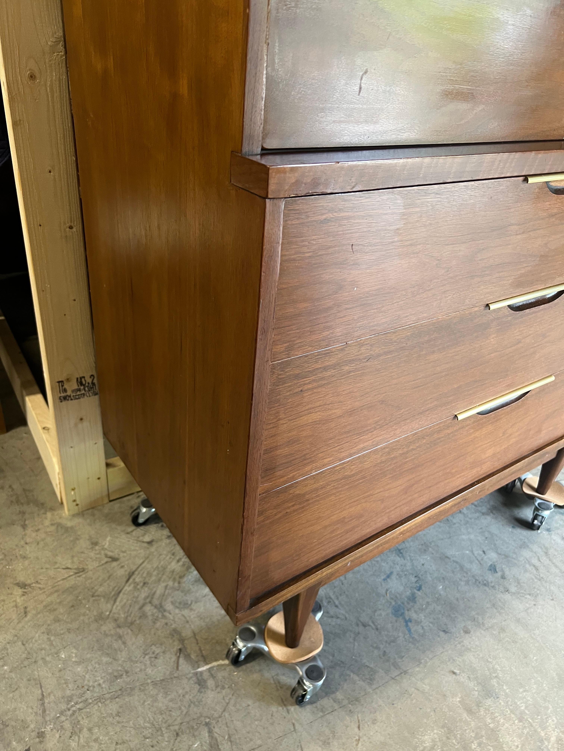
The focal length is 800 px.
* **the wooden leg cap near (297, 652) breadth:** 0.1 metres.
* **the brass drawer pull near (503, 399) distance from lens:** 1.2 metres.
